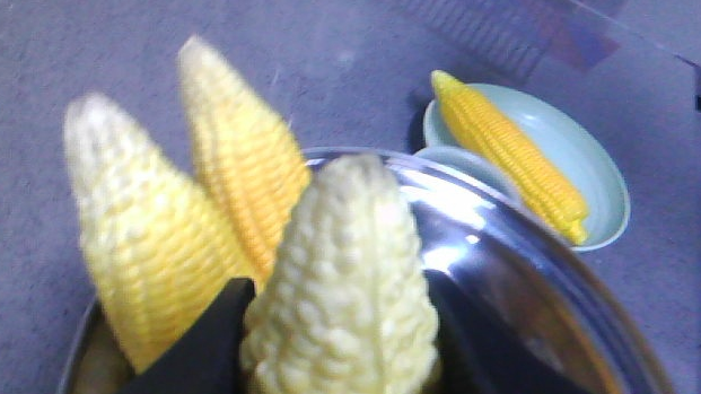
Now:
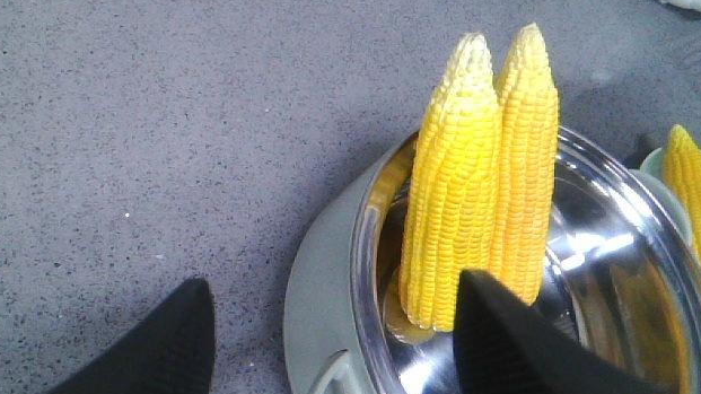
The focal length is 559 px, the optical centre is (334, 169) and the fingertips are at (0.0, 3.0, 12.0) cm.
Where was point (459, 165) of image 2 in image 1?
[180, 318]
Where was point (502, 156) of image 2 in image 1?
[251, 246]
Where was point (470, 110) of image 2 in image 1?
[144, 227]
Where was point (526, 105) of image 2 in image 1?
[244, 159]
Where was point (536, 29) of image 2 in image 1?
[199, 47]
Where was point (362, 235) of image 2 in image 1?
out of view
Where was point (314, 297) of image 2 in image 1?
out of view
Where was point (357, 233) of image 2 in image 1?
out of view
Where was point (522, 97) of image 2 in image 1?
[231, 151]
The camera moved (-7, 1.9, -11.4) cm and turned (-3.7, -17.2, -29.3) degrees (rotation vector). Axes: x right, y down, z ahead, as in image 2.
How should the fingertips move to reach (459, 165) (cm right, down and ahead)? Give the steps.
In image 1: (180, 318)
Lens distortion: small
With the camera's turn undone = (180, 318) rotated by (3.7, 17.2, 29.3) degrees = (305, 227)
Shift in x = 305 - 459 = -154 px
Pixels from centre = 305 - 334 = -29 px
Depth = (focal length * move right - pixels from centre * move ahead) / shift = (559 * (-7) - (-29) * (-11.4)) / (-154) = (-3913 - 330.6) / (-154) = -4243.6 / (-154) = 27.6 cm
Right of the camera = (x - centre x) * depth / focal length = (459 - 334) * 27.6 / 559 = 6.2 cm
Down from the camera = (y - centre y) * depth / focal length = (165 - 169) * 27.6 / 559 = -0.2 cm
Offset = (right, down, depth) - fingertips = (6.2, -0.2, 27.6) - (0.0, 3.0, 12.0) = (6.2, -3.2, 15.6) cm
Between the fingers? no
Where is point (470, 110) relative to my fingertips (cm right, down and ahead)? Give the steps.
In image 1: (144, 227)
Lens distortion: small
With the camera's turn undone = (144, 227) rotated by (3.7, 17.2, 29.3) degrees = (317, 136)
Shift in x = 317 - 470 = -153 px
Pixels from centre = 317 - 334 = -17 px
Depth = (focal length * move right - pixels from centre * move ahead) / shift = (559 * (-7) - (-17) * (-11.4)) / (-153) = (-3913 - 193.8) / (-153) = -4106.8 / (-153) = 26.8 cm
Right of the camera = (x - centre x) * depth / focal length = (470 - 334) * 26.8 / 559 = 6.5 cm
Down from the camera = (y - centre y) * depth / focal length = (110 - 169) * 26.8 / 559 = -2.8 cm
Offset = (right, down, depth) - fingertips = (6.5, -2.8, 26.8) - (0.0, 3.0, 12.0) = (6.5, -5.8, 14.8) cm
Between the fingers? no
